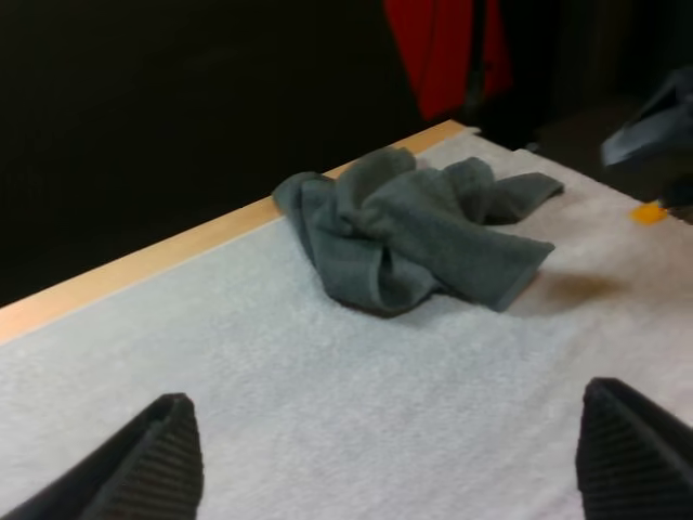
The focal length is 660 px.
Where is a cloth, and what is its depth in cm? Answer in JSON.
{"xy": [393, 233], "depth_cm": 63.5}
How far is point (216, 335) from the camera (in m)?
0.607
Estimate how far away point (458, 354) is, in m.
0.573
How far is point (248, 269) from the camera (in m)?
0.681
